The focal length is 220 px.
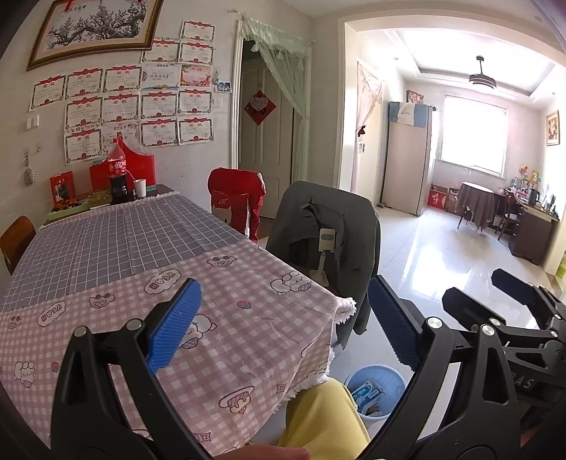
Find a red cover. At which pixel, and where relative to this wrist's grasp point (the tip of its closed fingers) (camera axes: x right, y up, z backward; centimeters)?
[237,201], offset (-25.2, 12.4, -101.5)

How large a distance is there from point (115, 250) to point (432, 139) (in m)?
3.791

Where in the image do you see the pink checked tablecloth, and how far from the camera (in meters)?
(230,318), 0.331 meters

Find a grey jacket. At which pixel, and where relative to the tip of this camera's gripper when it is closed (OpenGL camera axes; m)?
(328, 223), offset (0.183, 0.015, -0.759)

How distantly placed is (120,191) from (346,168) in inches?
81.64

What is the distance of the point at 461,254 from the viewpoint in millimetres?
1901

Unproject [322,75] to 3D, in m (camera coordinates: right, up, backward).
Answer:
(0.403, 1.517, -1.944)

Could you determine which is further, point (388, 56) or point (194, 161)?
point (388, 56)

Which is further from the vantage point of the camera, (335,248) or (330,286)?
(330,286)

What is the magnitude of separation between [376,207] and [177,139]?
305.2 centimetres

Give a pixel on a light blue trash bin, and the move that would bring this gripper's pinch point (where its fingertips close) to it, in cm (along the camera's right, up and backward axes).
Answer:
(375, 389), offset (36.9, -65.6, -49.1)

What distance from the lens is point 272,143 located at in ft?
7.978

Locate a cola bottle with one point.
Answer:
(117,173)

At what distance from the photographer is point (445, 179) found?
3428 millimetres

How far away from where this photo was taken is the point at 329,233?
34.47 inches

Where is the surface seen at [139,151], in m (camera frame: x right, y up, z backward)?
(-0.819, 0.380, -0.995)

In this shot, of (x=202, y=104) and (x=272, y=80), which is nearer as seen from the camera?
(x=202, y=104)

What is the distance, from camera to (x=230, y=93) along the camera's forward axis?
4.879 feet

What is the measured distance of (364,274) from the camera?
29.06 inches

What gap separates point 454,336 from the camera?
0.058 metres

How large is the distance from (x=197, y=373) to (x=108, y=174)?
1.121 m

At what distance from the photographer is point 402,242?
2.220 m
